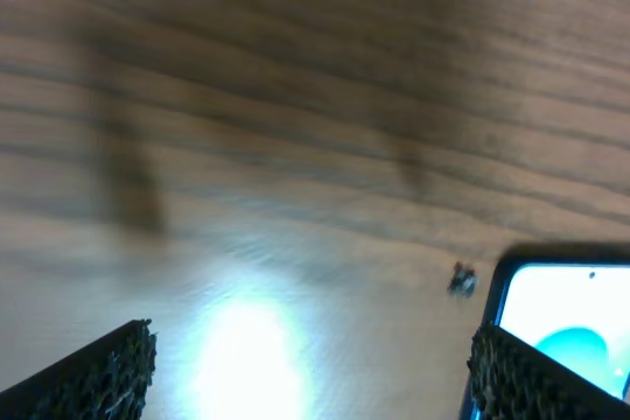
With respect to the fingers, the phone located at x=575, y=308 is located on the right.
